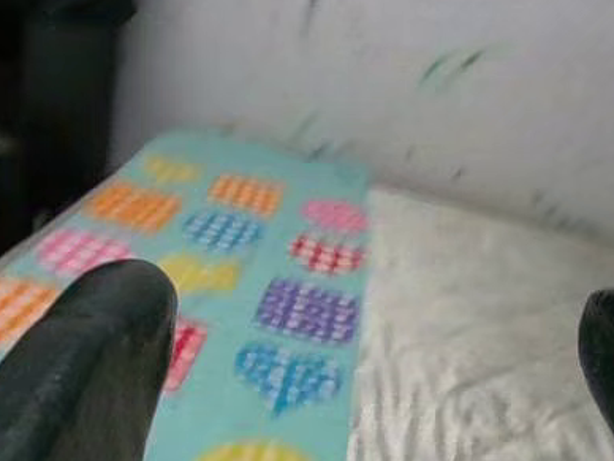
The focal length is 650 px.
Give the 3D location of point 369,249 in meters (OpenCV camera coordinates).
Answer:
(0.105, 0.032, 1.081)

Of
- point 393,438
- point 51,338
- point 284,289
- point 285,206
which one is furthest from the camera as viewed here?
point 285,206

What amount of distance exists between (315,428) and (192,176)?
2.052ft

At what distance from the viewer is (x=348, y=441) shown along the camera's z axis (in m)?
0.650

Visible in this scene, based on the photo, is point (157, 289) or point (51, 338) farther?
point (157, 289)

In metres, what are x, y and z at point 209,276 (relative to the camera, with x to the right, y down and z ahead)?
(-0.131, 0.063, 0.884)

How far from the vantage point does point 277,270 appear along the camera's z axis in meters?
0.944

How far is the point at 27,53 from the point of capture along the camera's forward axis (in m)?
1.048

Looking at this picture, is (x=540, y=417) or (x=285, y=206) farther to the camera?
(x=285, y=206)

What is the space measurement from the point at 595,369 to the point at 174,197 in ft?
3.344

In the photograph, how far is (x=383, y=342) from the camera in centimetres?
83.2

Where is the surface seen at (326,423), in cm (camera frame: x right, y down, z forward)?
(2.1, 20.2, 66.9)

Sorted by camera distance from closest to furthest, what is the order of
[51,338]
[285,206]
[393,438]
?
[51,338] < [393,438] < [285,206]

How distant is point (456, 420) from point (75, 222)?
0.587 meters

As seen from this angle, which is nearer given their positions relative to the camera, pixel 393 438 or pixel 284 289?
pixel 393 438

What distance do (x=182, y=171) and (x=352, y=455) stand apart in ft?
2.258

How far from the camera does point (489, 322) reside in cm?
94.1

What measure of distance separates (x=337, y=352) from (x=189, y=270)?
240 mm

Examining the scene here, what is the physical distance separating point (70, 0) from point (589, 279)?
3.278 ft

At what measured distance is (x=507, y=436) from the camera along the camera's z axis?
2.332 ft

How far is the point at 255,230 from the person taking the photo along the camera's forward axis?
103.9 centimetres

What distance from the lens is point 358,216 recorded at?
119.0 cm

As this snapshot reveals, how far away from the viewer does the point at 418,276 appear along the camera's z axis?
1030 mm
